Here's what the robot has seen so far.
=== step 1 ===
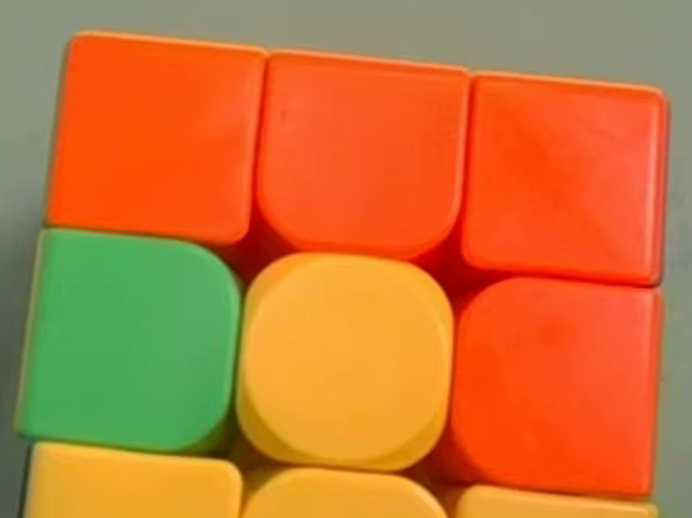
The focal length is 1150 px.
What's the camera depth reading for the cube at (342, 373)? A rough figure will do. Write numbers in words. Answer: ten centimetres
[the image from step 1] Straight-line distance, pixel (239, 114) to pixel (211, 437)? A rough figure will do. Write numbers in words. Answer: three centimetres
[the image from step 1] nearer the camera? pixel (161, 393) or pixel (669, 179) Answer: pixel (161, 393)
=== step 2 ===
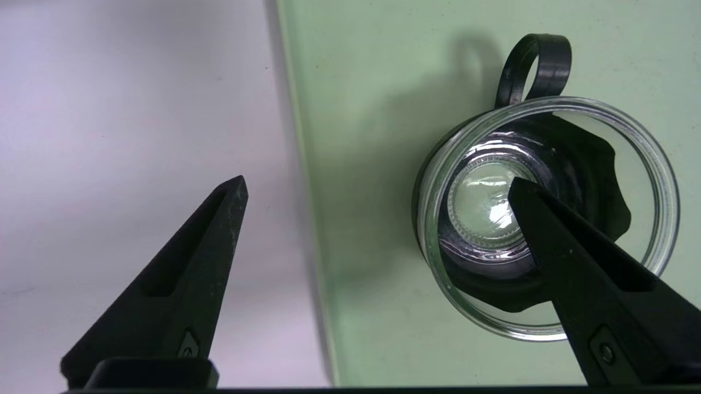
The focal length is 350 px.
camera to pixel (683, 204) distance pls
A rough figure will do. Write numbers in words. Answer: fifteen centimetres
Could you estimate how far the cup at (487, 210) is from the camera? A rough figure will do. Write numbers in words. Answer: sixteen centimetres
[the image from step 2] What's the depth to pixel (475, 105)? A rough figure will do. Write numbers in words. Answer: fifteen centimetres
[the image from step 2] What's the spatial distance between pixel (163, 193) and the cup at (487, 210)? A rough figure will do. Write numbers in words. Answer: fifteen centimetres
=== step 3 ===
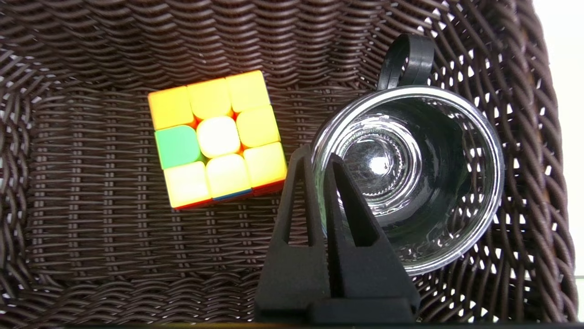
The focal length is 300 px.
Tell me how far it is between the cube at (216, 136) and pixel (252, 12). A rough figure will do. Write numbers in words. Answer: seven centimetres
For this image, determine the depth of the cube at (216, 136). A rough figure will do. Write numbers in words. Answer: fourteen centimetres
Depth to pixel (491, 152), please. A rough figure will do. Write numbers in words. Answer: eleven centimetres
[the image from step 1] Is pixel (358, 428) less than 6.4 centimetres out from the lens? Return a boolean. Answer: false
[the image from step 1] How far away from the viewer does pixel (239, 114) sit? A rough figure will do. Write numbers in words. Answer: ten centimetres
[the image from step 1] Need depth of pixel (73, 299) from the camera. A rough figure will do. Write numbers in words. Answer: ten centimetres
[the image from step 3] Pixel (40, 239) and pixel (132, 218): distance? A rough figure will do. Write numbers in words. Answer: six centimetres
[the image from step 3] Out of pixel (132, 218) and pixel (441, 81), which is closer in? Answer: pixel (441, 81)
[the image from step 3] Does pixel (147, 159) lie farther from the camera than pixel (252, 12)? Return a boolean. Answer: true
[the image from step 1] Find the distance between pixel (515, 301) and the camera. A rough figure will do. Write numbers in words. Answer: ten centimetres
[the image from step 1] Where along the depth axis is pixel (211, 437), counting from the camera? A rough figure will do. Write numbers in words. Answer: ten centimetres
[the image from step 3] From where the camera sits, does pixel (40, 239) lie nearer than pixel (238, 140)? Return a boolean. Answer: false
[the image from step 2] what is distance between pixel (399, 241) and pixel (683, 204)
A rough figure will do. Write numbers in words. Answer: thirteen centimetres
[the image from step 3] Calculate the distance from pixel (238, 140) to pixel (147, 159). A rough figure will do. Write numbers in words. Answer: nine centimetres
